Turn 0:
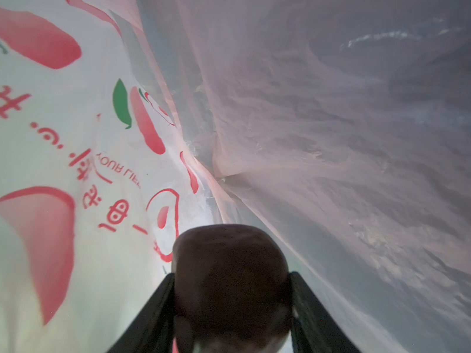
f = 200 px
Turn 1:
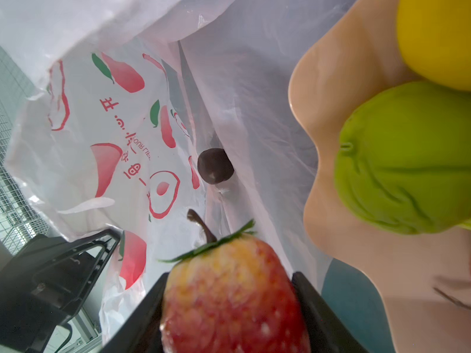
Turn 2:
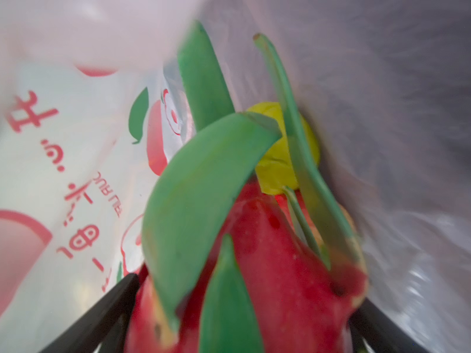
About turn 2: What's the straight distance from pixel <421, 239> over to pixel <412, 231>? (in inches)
0.2 inches

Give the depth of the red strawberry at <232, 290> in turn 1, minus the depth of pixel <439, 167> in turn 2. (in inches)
-1.3 inches

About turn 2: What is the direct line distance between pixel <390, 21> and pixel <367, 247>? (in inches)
5.1 inches

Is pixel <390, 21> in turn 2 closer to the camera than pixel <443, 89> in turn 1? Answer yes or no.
no

